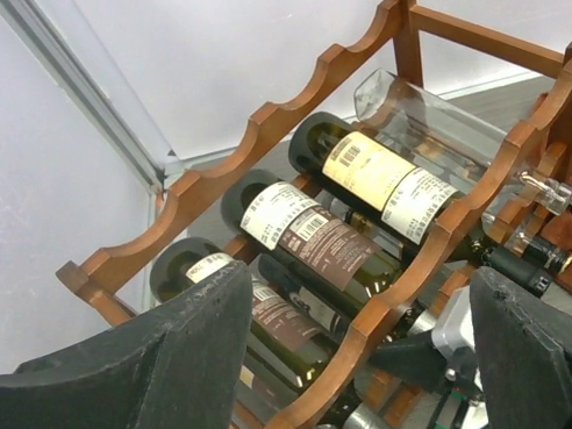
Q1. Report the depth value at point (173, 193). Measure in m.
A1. 0.438 m

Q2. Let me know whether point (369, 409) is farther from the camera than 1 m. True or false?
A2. false

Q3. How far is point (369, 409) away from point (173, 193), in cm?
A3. 24.0 cm

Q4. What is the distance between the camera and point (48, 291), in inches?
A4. 22.9 in

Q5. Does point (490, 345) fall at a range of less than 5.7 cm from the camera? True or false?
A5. false

